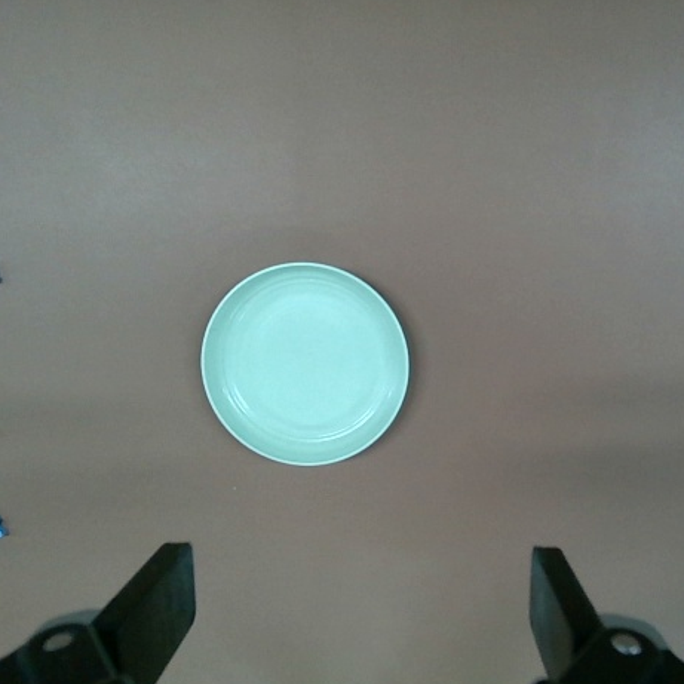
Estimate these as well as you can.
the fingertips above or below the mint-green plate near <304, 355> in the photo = below
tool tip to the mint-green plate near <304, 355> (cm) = 42
